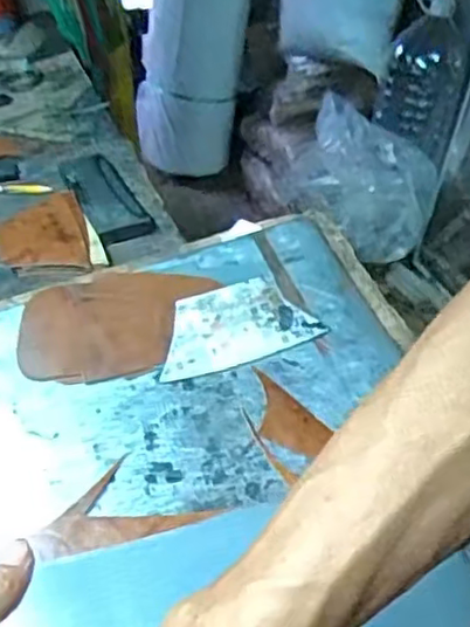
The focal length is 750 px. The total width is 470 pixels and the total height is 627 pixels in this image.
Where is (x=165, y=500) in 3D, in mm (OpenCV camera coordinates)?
(-43, 115, 461)

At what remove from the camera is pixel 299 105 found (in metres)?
1.99

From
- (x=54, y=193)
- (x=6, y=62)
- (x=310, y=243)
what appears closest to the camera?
(x=310, y=243)

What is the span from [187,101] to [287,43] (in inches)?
14.95

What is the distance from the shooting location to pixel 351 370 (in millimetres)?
523

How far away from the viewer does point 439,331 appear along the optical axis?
29.6 cm

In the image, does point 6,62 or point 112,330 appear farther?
point 6,62

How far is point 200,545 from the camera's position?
443 mm

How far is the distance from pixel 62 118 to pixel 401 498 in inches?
30.25

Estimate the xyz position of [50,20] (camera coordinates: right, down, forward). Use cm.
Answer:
(-27.3, -43.3, 112.3)

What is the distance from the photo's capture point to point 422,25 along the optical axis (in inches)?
70.17

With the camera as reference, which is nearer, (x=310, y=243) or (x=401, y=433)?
(x=401, y=433)

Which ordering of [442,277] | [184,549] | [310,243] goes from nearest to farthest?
[184,549] → [310,243] → [442,277]

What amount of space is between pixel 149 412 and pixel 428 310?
1476 mm

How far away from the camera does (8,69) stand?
103.8 cm

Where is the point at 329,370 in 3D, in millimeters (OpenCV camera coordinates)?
(66, 40, 525)

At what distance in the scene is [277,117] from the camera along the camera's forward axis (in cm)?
209.0

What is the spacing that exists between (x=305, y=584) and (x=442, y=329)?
11.0 cm

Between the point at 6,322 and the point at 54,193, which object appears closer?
the point at 6,322

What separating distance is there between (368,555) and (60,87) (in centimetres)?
85.0

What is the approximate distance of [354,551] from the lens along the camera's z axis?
0.27m

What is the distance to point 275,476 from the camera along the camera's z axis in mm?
468

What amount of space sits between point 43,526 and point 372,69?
1625 mm
